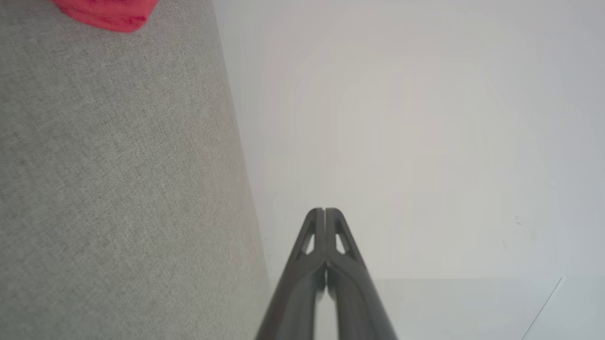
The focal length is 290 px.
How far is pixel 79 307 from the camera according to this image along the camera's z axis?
0.159 metres

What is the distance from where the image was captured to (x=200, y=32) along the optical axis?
313mm

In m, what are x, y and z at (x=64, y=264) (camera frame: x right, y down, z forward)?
(-0.122, 0.049, 0.152)

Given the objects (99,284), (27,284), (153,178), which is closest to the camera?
(27,284)

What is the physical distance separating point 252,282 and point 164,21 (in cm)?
36.1

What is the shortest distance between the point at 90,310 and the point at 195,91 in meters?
0.201

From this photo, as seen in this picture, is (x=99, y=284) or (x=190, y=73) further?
(x=190, y=73)

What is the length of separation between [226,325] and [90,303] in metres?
0.204

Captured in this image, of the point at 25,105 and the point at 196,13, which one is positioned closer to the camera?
the point at 25,105

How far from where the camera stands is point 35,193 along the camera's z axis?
139mm

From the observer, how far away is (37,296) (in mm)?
139

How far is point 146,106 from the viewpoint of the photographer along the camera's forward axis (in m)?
0.215

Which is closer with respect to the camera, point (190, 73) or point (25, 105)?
point (25, 105)

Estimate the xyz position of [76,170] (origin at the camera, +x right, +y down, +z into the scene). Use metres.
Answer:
(-0.121, 0.000, 0.160)

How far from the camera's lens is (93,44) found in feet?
0.562

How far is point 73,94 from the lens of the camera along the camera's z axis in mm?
158

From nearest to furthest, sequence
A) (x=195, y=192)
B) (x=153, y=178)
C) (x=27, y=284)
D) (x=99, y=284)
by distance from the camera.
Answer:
(x=27, y=284) → (x=99, y=284) → (x=153, y=178) → (x=195, y=192)

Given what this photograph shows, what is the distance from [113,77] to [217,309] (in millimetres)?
245

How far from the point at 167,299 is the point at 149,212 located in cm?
7.4

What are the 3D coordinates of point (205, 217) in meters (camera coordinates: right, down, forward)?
(-0.097, 0.047, 0.294)

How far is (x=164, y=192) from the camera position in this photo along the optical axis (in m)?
0.230

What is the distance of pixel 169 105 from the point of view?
0.798ft

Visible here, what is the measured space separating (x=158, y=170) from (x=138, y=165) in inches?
0.82
